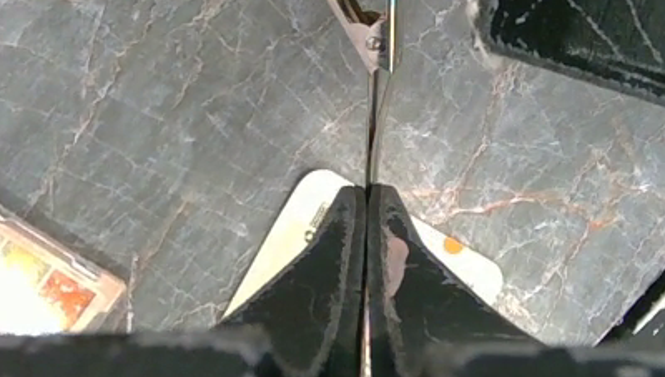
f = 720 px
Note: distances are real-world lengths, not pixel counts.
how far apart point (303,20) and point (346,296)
About 22.0 cm, straight-line.
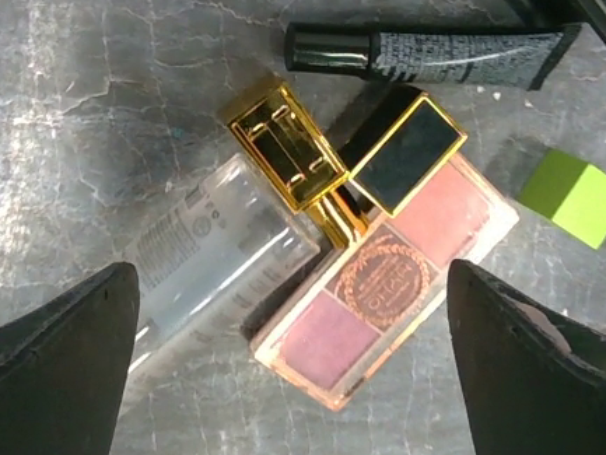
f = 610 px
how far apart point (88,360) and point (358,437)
About 17.2 cm, straight-line.
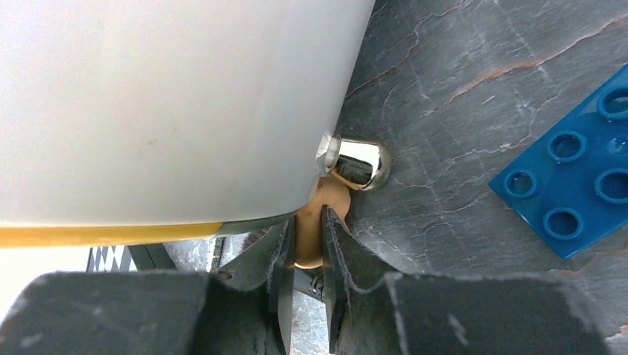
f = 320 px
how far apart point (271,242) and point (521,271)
About 8.6 cm, straight-line.
